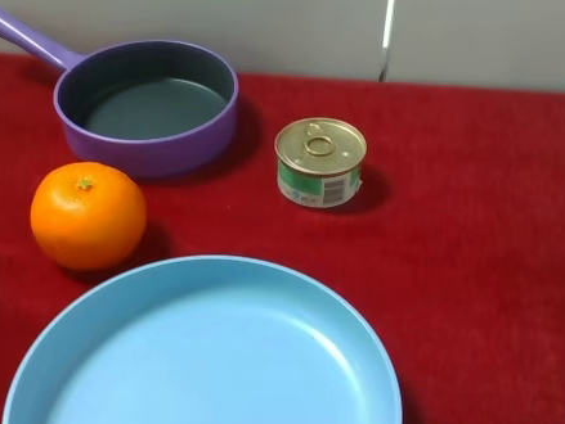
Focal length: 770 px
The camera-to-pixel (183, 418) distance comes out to 40.1 cm.
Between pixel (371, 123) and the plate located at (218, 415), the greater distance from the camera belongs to pixel (371, 123).
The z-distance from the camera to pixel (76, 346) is 41.9 cm.
